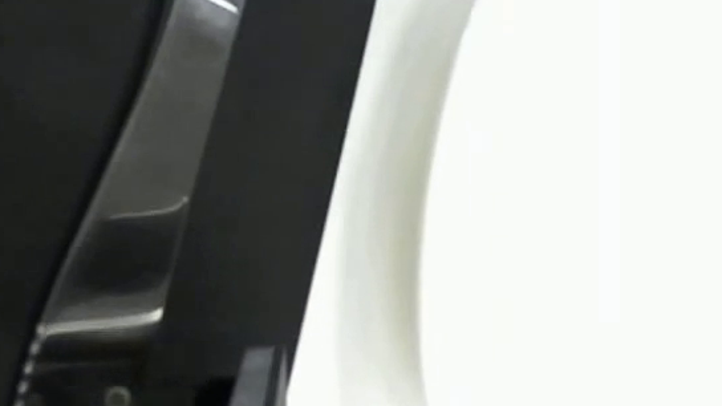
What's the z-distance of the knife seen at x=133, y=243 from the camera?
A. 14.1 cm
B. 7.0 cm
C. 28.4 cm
A
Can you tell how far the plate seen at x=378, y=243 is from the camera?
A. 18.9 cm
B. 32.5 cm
A
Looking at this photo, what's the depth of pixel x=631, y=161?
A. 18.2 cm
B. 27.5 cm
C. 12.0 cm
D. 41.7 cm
B
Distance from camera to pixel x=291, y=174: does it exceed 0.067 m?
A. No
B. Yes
B
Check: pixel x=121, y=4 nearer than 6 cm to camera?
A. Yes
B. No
B
